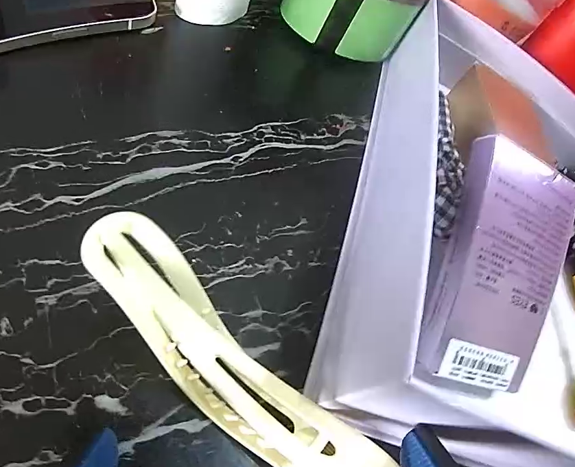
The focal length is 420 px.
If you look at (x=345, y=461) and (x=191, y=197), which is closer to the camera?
(x=345, y=461)

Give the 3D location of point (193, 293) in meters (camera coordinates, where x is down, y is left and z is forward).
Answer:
(0.017, 0.027, 0.117)

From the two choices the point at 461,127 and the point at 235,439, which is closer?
the point at 235,439

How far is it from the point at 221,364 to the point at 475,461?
0.108 meters

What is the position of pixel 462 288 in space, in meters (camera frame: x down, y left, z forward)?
(0.017, -0.060, 0.135)

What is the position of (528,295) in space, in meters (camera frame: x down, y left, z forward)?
(0.019, -0.092, 0.141)

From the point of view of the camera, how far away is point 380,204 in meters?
0.150

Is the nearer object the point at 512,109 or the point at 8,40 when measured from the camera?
the point at 8,40

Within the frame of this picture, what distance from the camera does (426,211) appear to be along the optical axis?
11.1cm

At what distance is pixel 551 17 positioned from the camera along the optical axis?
21.7cm

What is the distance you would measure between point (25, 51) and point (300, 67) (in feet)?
0.461

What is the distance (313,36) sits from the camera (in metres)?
0.215

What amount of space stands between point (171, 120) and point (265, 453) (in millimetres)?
134

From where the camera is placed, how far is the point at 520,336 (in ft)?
0.464

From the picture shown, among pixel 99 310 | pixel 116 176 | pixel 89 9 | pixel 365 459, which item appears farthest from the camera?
pixel 89 9

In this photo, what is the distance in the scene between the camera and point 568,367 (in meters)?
0.180

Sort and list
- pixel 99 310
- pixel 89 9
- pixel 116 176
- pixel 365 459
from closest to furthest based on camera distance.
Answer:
pixel 365 459
pixel 99 310
pixel 116 176
pixel 89 9

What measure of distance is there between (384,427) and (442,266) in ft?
0.205

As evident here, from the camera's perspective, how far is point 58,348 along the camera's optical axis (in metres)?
0.113

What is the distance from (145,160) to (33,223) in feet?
0.161

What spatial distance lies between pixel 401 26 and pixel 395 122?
75 mm

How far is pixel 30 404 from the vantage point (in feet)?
0.335

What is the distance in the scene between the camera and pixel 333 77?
0.715 feet
